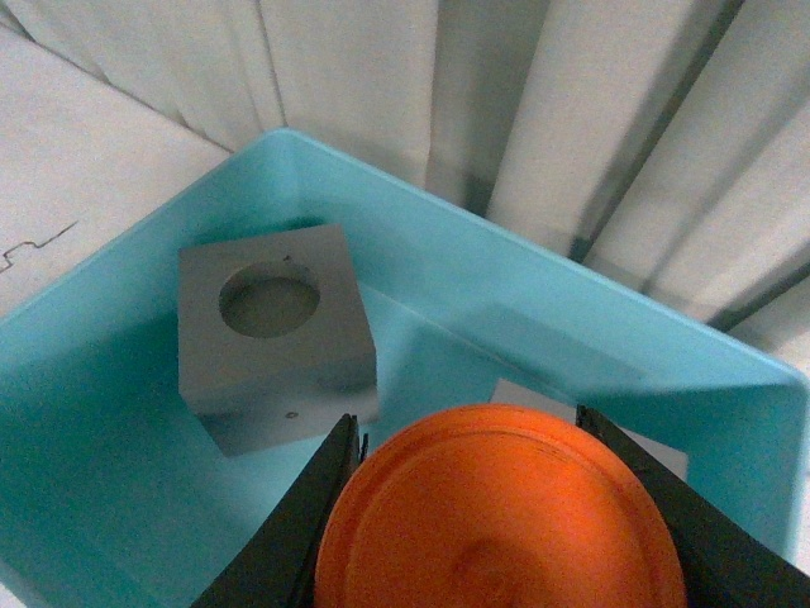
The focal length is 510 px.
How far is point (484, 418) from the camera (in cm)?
7.1
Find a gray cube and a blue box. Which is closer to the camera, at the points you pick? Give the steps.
Gray cube: at (280, 355), depth ≈ 23.8 cm
Blue box: at (124, 507), depth ≈ 26.4 cm
Comparison: 23.8 < 26.4
Closer: gray cube
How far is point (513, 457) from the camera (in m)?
0.068
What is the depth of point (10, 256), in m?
0.369
